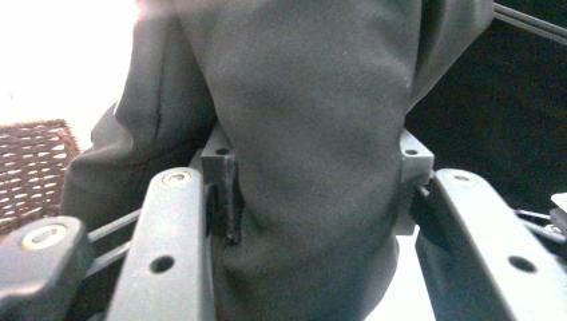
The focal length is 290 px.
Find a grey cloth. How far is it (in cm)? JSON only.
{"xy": [309, 72], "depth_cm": 7.3}
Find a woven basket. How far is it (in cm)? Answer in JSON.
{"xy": [38, 143], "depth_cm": 25.9}
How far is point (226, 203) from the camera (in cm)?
8.6
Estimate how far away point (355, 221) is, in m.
0.08
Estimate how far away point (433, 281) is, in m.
0.07
